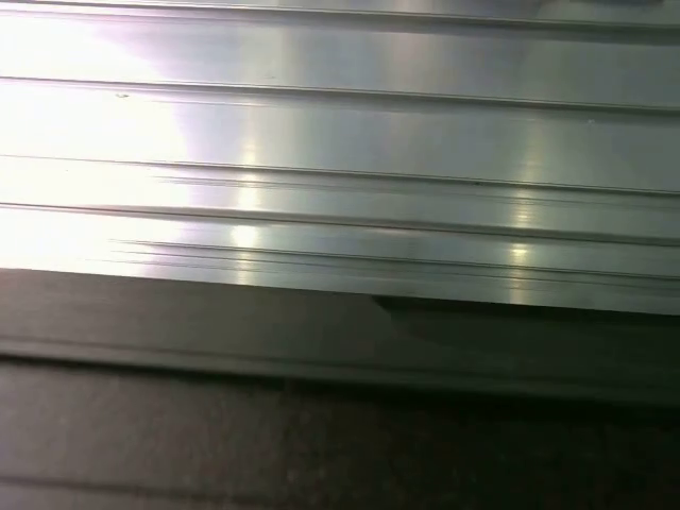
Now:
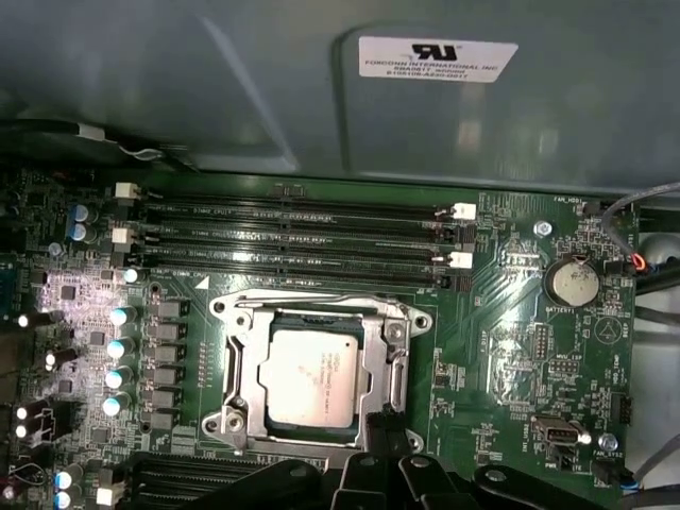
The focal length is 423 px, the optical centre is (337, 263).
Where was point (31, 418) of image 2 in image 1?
out of view
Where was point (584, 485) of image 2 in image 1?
out of view
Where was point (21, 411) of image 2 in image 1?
out of view
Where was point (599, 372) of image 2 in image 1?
out of view
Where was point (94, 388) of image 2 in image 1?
out of view
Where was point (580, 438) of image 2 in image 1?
out of view
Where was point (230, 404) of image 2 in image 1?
out of view
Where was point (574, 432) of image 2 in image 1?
out of view
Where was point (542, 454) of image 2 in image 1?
out of view
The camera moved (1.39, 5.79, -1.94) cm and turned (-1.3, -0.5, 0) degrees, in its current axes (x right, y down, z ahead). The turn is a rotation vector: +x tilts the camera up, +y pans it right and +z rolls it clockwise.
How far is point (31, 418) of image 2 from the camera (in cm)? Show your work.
In image 1: out of view, so can't triangulate
Depth by eye ~ 19.4 cm
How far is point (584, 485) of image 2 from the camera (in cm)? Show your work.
In image 1: out of view, so can't triangulate
Depth by eye ~ 18.8 cm
